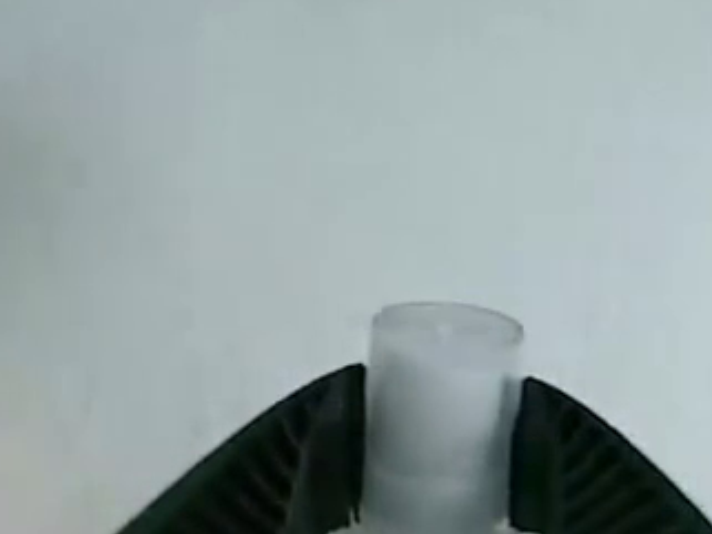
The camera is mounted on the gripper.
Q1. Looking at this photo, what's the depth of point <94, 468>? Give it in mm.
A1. 312 millimetres or so.

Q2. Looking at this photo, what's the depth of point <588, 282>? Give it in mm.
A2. 354 millimetres or so.

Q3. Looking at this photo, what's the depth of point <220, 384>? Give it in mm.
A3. 325 millimetres or so.

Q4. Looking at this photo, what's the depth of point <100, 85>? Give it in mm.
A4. 351 millimetres or so.

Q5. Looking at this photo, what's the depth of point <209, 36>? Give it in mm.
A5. 362 millimetres or so.

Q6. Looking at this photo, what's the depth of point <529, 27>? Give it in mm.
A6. 382 millimetres or so.

